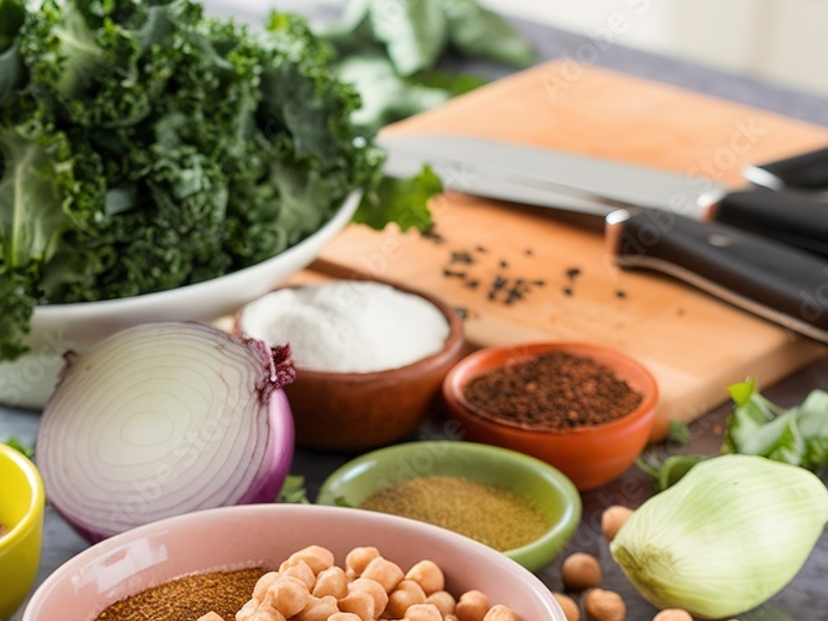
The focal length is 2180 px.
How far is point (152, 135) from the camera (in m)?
0.701
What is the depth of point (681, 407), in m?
0.743
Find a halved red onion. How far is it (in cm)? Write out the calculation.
Location: (166, 426)
Opposite edges: (39, 466), (292, 379)
Size in the image = √((292 − 39)² + (466 − 379)²) = 268 px
Physical size ≈ 8.2 cm
Distance from the camera = focal length × physical size / size in the image = 2180 × 8.2 / 268 = 66.7 cm
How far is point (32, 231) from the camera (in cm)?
68.5
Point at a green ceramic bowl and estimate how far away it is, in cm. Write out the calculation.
Location: (477, 470)
Opposite edges: (345, 464), (580, 506)
Size in the image = √((580 − 345)² + (506 − 464)²) = 239 px
Physical size ≈ 7.5 cm
Distance from the camera = focal length × physical size / size in the image = 2180 × 7.5 / 239 = 68.4 cm
